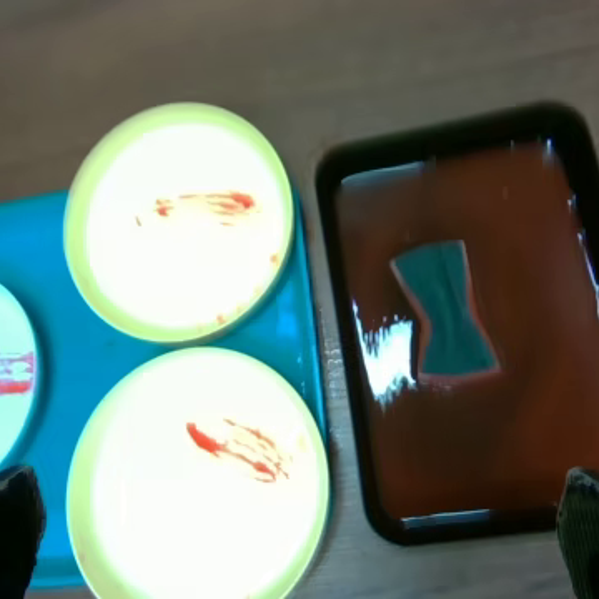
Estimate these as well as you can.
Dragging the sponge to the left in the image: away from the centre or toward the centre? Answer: toward the centre
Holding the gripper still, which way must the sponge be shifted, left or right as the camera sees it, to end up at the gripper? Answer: left
